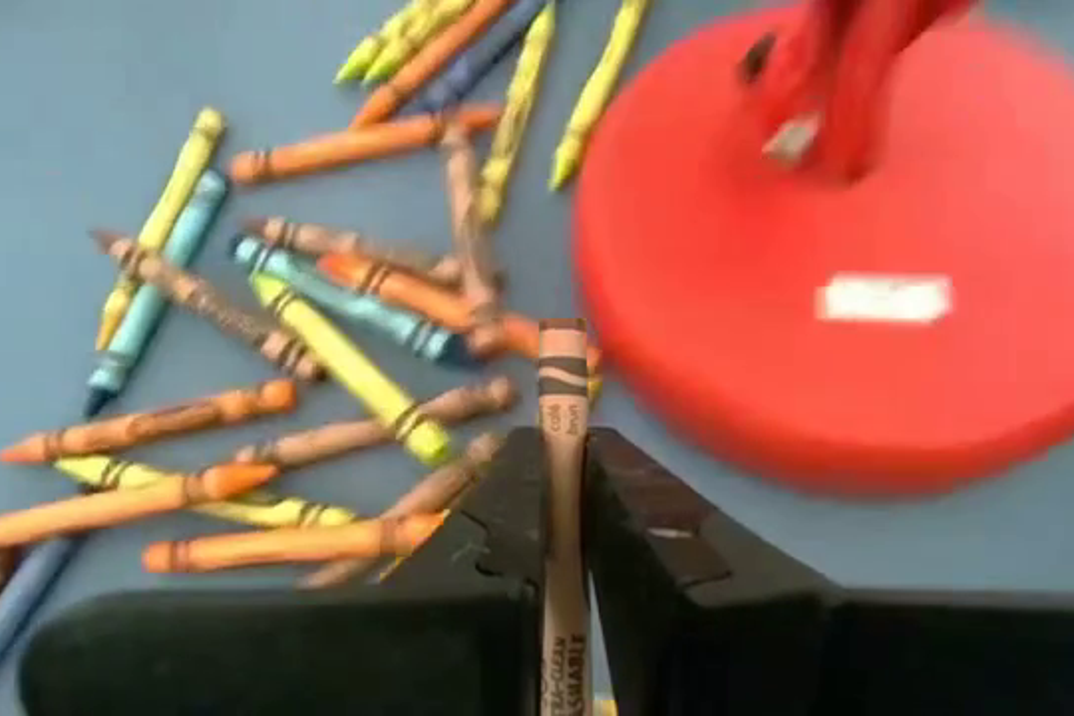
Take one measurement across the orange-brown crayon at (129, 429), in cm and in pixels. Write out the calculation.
Actual size: about 9.0 cm
Endpoints: (1, 458), (294, 393)
Size in pixels = sqrt((294 - 1)^2 + (458 - 393)^2) = 300 px
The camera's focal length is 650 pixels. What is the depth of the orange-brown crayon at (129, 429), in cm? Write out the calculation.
Depth = focal length * actual size / size in pixels = 650 * 9.0 / 300 = 19.5 cm
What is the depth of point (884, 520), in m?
0.16
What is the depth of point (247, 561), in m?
0.17
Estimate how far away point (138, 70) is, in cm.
25.0
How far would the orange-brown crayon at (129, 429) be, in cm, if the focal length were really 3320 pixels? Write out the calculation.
Depth = focal length * actual size / size in pixels = 3320 * 9.0 / 300 = 99.6 cm
